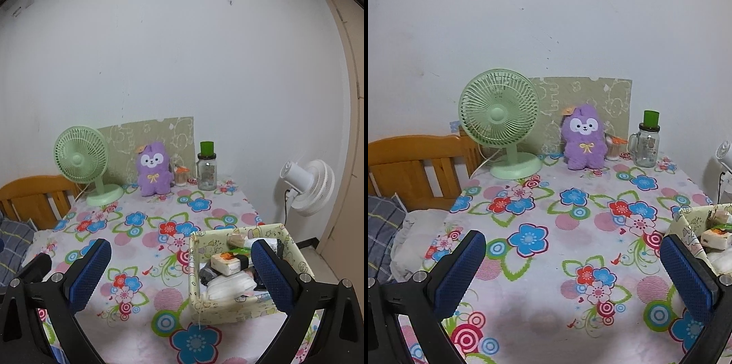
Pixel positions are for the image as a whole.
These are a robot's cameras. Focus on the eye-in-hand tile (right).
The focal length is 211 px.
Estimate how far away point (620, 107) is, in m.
0.736
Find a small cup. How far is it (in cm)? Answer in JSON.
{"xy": [613, 148], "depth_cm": 71.9}
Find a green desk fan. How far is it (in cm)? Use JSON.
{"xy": [500, 119], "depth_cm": 49.1}
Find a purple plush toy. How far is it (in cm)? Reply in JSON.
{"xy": [584, 139], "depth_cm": 65.4}
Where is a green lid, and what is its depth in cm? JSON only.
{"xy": [650, 119], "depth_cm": 62.5}
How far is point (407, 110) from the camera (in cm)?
64.4
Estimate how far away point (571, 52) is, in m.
0.633
